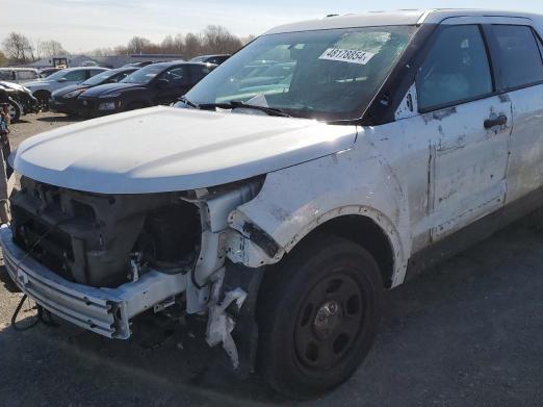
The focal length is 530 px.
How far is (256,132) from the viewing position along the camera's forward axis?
102 inches

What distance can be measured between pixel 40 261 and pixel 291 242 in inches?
52.7

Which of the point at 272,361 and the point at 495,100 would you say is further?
the point at 495,100

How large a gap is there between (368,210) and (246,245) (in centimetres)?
70

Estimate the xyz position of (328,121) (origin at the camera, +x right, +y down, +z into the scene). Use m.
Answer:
(0.30, -0.43, 2.73)

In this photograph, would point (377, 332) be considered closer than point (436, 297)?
Yes

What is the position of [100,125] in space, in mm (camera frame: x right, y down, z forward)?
(-1014, -463, 3159)

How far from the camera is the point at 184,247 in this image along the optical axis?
2.45m

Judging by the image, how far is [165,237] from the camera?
2370 mm

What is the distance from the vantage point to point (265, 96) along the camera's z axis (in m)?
3.21

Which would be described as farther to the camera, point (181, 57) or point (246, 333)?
point (181, 57)

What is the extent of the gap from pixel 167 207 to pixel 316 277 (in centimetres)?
75

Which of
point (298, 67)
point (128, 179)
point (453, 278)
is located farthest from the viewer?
point (453, 278)

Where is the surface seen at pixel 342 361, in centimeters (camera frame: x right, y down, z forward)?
(37, 82, 274)

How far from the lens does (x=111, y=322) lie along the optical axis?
2.19 metres

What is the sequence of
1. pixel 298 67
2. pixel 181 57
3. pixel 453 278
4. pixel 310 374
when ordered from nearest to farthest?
pixel 310 374 < pixel 298 67 < pixel 453 278 < pixel 181 57

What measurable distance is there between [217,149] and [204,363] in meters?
1.35

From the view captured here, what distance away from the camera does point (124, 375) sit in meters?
2.97

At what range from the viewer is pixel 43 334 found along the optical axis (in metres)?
3.40

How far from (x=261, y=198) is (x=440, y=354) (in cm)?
158

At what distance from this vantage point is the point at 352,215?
259cm

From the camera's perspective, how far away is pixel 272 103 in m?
3.09

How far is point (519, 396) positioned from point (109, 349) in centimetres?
230
